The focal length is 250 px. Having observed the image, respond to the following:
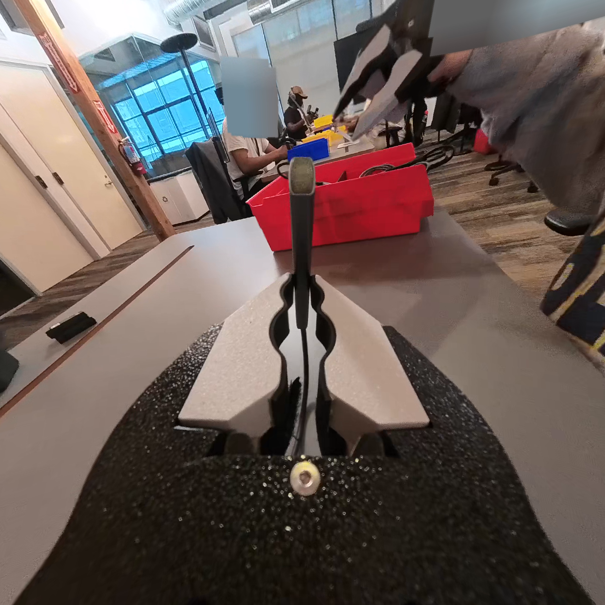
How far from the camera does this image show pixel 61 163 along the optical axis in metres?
3.54

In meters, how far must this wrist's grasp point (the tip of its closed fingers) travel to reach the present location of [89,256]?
4.90

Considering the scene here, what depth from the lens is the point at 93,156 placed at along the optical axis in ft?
13.22

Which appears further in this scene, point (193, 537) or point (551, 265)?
point (551, 265)

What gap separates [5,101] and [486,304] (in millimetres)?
5246

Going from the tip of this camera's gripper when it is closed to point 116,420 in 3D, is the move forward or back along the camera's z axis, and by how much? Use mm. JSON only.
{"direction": "forward", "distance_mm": 99}

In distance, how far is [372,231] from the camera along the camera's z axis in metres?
0.42

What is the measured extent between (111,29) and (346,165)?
504.5 centimetres

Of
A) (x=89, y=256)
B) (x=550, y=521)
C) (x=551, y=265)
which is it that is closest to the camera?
(x=550, y=521)

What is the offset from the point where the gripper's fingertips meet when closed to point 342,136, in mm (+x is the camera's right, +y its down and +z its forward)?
(331, -1361, 1957)

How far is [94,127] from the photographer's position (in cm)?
279.9

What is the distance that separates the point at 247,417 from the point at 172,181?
15.892 ft

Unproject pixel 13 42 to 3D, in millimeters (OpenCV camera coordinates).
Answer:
(-3593, -3229, 3155)

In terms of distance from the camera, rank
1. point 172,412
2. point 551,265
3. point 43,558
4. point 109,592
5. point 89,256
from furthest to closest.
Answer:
1. point 89,256
2. point 551,265
3. point 43,558
4. point 172,412
5. point 109,592

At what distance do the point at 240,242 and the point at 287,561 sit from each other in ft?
1.99

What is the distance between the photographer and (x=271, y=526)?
0.04 meters

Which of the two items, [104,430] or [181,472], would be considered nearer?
[181,472]

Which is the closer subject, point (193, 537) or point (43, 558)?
point (193, 537)

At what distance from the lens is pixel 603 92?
0.26 meters

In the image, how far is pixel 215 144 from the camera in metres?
1.75

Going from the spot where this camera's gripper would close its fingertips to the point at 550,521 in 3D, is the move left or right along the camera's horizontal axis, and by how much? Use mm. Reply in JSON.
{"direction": "right", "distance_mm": 123}

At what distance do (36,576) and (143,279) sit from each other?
2.010 feet

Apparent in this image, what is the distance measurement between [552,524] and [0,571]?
0.33 meters

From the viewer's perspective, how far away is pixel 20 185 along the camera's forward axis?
3.12 meters

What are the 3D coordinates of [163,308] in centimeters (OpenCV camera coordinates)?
(-23.2, 0.9, 42.3)

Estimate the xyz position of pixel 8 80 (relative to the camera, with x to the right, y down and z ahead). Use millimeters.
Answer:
(-3581, -2699, 3090)

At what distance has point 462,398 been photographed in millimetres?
70
